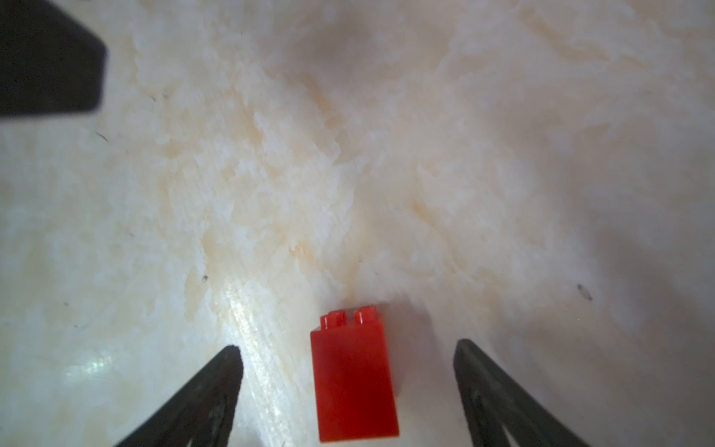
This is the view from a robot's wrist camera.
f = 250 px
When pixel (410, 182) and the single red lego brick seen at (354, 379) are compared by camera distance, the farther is pixel (410, 182).
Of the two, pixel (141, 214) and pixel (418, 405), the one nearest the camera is pixel (418, 405).
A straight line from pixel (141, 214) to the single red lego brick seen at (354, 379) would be 17.6 cm long.
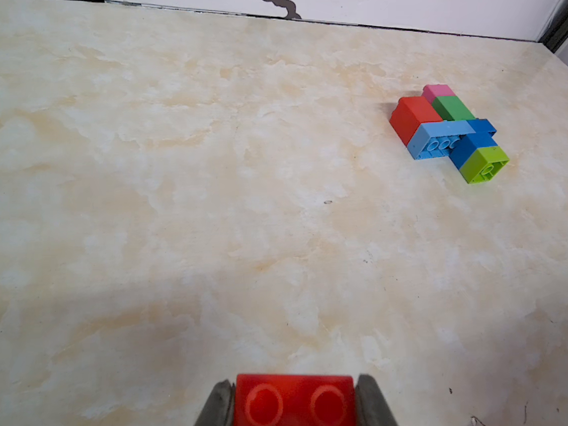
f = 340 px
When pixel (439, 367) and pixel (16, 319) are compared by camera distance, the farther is pixel (439, 367).
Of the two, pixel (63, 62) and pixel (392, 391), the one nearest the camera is pixel (392, 391).
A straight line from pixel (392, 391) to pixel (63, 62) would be 38.8 cm long.
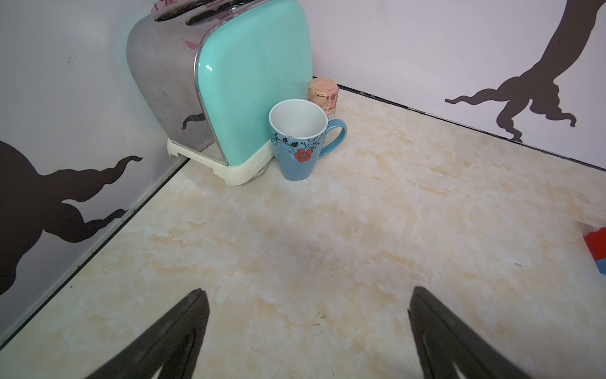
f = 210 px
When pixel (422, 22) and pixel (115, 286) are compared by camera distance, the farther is pixel (422, 22).
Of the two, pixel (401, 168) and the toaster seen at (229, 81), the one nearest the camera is the toaster seen at (229, 81).
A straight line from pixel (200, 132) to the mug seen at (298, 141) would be 14.0 cm long.
